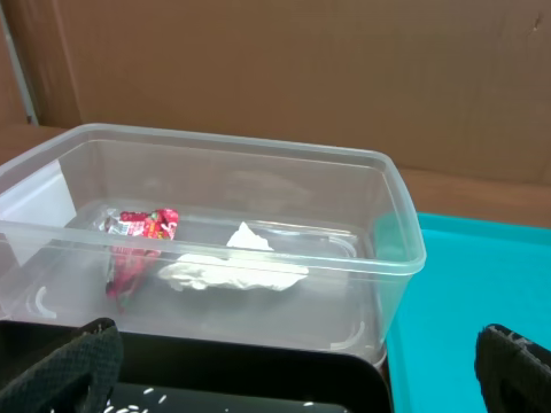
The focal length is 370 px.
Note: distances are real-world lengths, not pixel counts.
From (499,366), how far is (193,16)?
1.938 feet

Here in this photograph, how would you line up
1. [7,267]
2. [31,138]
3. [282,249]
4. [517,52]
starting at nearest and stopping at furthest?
[7,267], [282,249], [517,52], [31,138]

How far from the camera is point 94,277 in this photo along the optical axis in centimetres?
27.9

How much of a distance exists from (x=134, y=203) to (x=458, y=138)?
475mm

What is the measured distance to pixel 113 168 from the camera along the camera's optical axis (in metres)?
0.406

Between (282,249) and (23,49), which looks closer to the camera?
(282,249)

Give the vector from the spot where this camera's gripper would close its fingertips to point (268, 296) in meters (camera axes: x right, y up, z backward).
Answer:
(-0.012, -0.042, -0.222)

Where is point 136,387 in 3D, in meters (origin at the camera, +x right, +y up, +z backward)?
(-0.093, -0.121, -0.255)

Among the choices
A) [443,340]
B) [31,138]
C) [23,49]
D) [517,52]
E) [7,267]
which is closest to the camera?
[7,267]

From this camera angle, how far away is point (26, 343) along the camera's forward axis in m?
0.252

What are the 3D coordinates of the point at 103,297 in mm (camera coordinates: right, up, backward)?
(-130, -70, -293)

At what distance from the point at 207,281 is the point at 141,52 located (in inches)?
17.82

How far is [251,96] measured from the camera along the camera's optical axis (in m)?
0.595

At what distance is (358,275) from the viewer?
0.224 meters

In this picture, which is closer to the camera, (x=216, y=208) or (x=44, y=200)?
(x=44, y=200)

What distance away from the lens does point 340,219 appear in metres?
0.417

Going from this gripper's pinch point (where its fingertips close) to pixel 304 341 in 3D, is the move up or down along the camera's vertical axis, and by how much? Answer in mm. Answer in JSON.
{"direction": "down", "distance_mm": 71}

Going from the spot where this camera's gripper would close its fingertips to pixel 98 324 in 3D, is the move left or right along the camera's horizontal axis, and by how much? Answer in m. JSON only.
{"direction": "left", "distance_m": 0.047}

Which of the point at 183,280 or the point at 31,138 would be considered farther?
the point at 31,138

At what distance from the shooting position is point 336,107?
1.892 ft

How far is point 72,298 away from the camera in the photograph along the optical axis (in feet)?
0.981

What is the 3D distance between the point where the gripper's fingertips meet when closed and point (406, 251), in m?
0.165

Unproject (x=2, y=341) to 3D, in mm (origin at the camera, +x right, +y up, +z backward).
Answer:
(-175, -87, -251)

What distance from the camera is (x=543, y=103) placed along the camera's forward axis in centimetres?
51.5

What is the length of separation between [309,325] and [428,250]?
0.179 meters

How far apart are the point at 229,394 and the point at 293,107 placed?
445mm

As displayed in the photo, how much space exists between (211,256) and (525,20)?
0.517m
